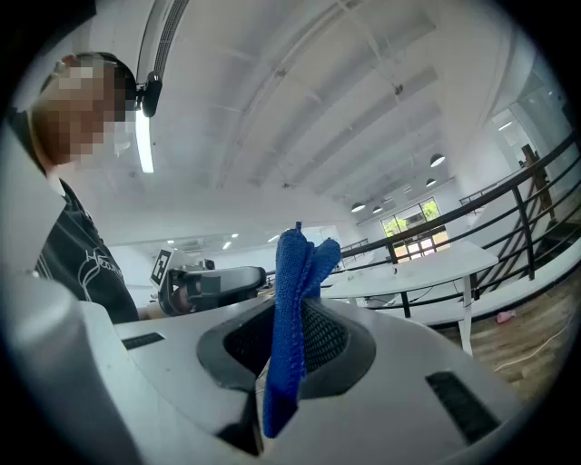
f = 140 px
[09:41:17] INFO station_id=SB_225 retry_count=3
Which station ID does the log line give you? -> SB_225
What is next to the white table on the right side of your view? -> A black metal railing runs next to the white table.
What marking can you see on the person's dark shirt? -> The dark shirt has pale lettering and a curly, swirling logo on it.
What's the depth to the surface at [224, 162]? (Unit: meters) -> It's roughly 2.71 m from the lens.
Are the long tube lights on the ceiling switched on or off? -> Switched on
